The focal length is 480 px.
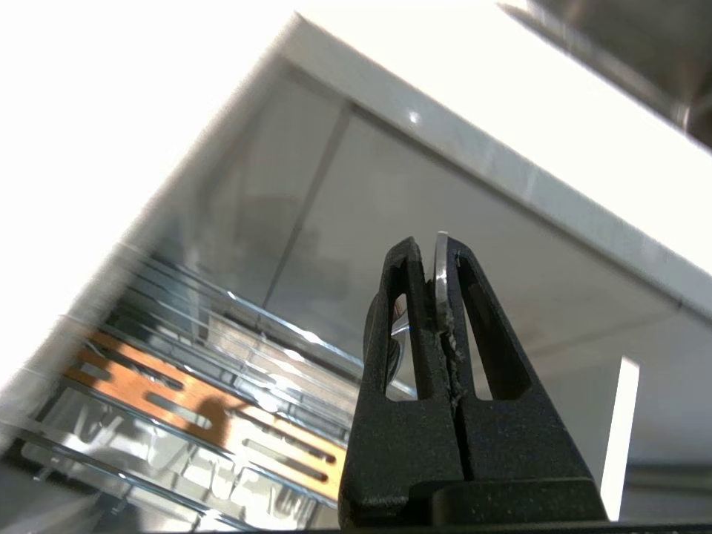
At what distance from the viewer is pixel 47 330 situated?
0.209 m

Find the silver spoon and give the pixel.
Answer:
[440,282]

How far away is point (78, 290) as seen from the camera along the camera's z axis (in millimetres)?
218

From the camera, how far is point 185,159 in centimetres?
25.8

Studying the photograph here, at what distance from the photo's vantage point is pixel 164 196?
0.818 feet

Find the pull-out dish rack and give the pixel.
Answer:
(219,385)
